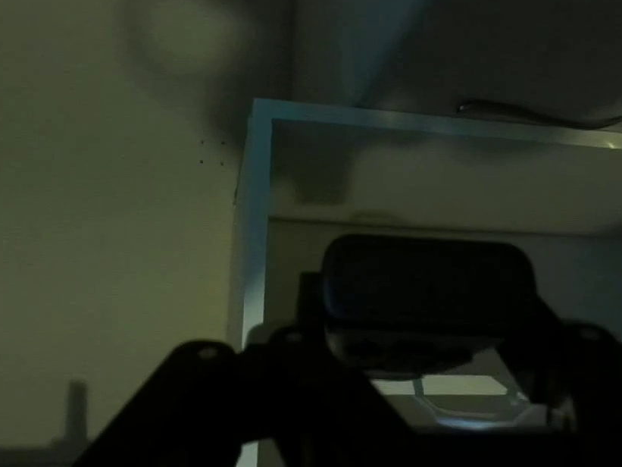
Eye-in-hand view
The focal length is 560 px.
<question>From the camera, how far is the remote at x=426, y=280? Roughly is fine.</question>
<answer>13 cm</answer>
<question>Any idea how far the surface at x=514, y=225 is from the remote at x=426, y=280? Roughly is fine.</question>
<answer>68 cm</answer>
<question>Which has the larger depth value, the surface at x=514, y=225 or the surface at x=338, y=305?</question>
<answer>the surface at x=514, y=225</answer>
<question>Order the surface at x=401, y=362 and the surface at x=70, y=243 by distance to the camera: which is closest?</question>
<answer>the surface at x=401, y=362</answer>
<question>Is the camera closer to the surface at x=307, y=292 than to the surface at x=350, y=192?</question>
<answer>yes</answer>
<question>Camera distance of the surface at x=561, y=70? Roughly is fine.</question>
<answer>32 cm</answer>
